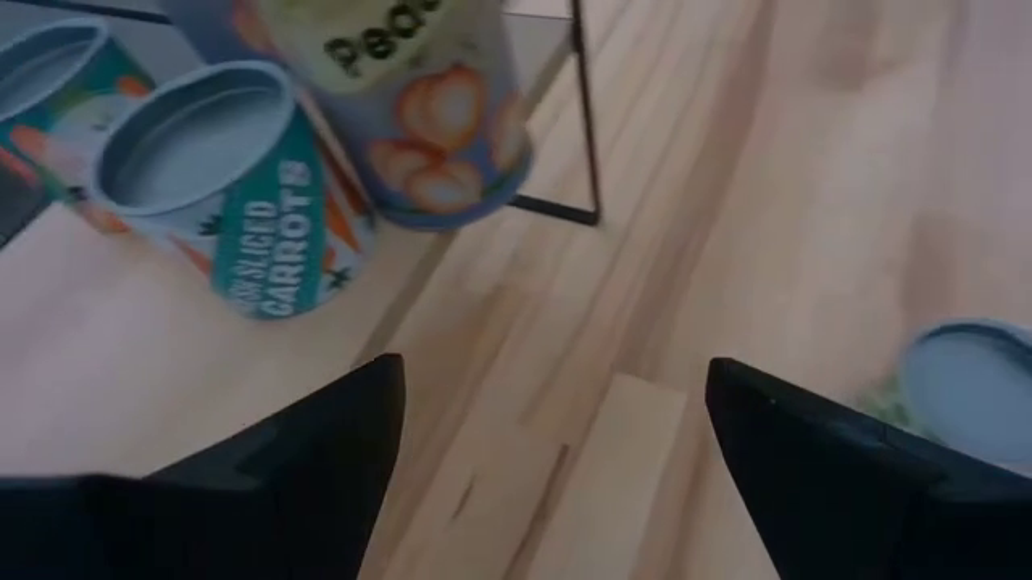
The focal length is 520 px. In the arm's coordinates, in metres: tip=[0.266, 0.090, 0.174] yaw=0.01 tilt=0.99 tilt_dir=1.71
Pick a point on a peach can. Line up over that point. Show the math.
Peach can: at (403, 97)
Spot straight below the gripper: (612, 550)
Error right in the image ≈ -0.037 m
Error up in the image ≈ 0.077 m
Image right, in the arm's axes = (cos(yaw), sin(yaw)) = (cos(0.01), sin(0.01)) = (1.000, 0.010)
Image up, in the arm's axes = (-sin(yaw), cos(yaw)) = (-0.010, 1.000)
Move = error right × image right + error up × image up = -0.037 × (1.000, 0.010) + 0.077 × (-0.010, 1.000) = (-0.038, 0.077) m
Goal = tip + move = (0.266, 0.090) + (-0.038, 0.077) = (0.228, 0.167) m
Distance to move = √((-0.038)² + 0.077²) = 0.086 m
Already lined up (within 0.02 m)? 0.086 ≥ 0.02, so no
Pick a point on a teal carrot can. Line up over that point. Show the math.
Teal carrot can: at (226, 184)
Spot straight below the gripper: (612, 550)
Error right in the image ≈ -0.081 m
Error up in the image ≈ 0.052 m
Image right, in the arm's axes = (cos(yaw), sin(yaw)) = (cos(0.01), sin(0.01)) = (1.000, 0.010)
Image up, in the arm's axes = (-sin(yaw), cos(yaw)) = (-0.010, 1.000)
Move = error right × image right + error up × image up = -0.081 × (1.000, 0.010) + 0.052 × (-0.010, 1.000) = (-0.082, 0.051) m
Goal = tip + move = (0.266, 0.090) + (-0.082, 0.051) = (0.184, 0.141) m
Distance to move = √((-0.082)² + 0.051²) = 0.097 m
Already lined up (within 0.02 m)? 0.097 ≥ 0.02, so no
